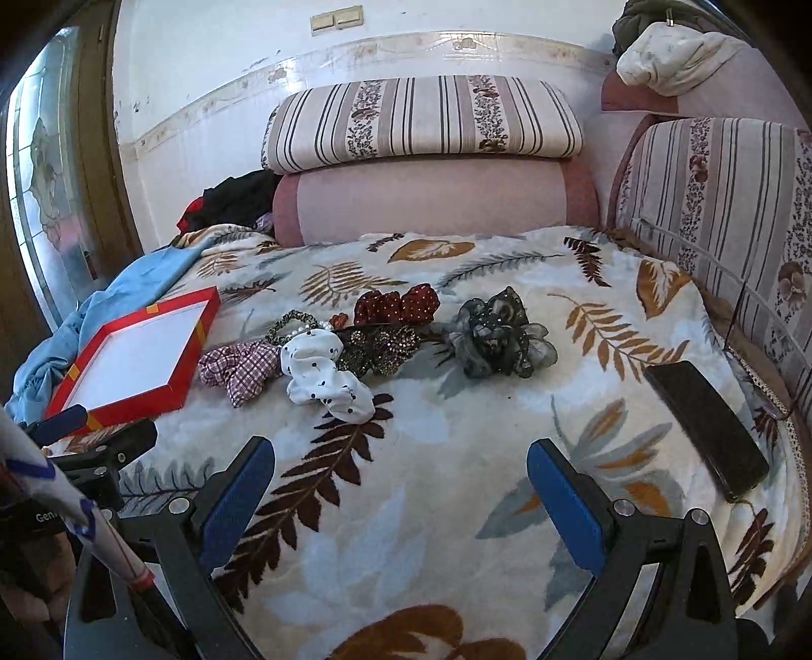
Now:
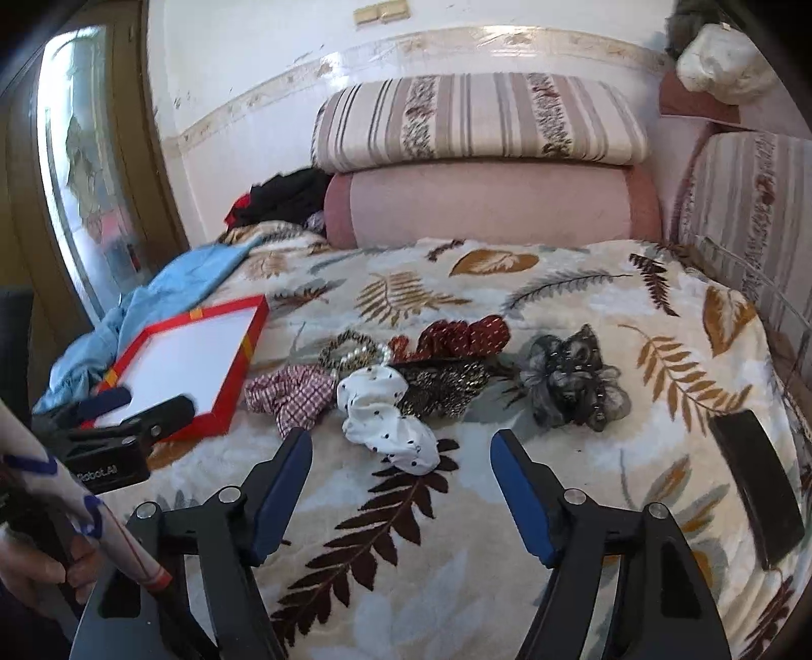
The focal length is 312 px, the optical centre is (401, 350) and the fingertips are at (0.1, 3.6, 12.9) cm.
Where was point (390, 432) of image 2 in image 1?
[326, 380]
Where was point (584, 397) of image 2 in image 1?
[508, 346]
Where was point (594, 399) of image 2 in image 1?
[516, 347]
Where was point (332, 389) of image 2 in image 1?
[277, 354]
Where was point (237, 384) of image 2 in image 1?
[191, 364]
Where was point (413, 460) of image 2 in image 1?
[349, 407]
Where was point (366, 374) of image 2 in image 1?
[305, 336]
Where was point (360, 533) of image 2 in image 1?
[304, 479]
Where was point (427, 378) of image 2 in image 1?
[359, 335]
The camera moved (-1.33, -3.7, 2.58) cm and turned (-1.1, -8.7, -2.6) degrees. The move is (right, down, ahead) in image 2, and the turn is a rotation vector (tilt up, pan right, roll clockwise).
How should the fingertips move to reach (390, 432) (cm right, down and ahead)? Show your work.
Match in image 1: (326, 380)
Lens distortion: small
With the camera's turn undone = (326, 380) rotated by (1.1, 8.7, 2.6) degrees = (374, 371)
Parallax in y = 371 - 432 = -61 px
Pixels from centre = 371 - 350 = 21 px
Depth = (focal length * move down - pixels from centre * move ahead) / parallax = (312 * (-3.7) - 21 * 2.58) / (-61) = (-1154.4 - 54.18) / (-61) = -1208.58 / (-61) = 19.8 cm
Right of the camera = (x - centre x) * depth / focal length = (390 - 401) * 19.8 / 312 = -0.7 cm
Down from the camera = (y - centre y) * depth / focal length = (432 - 350) * 19.8 / 312 = 5.2 cm
Offset = (right, down, depth) - fingertips = (-0.7, 5.2, 19.8) - (0.1, 3.6, 12.9) = (-0.8, 1.6, 6.9) cm
Between the fingers? no
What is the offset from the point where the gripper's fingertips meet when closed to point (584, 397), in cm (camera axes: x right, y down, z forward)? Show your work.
Match in image 1: (508, 346)
Lens distortion: too large to triangulate
Estimated depth ≈ 19.3 cm
Right of the camera ≈ 13.1 cm
Down from the camera ≈ 3.3 cm
Offset = (right, down, depth) - fingertips = (13.1, 3.3, 19.3) - (0.1, 3.6, 12.9) = (13.0, -0.3, 6.4) cm
Between the fingers? no
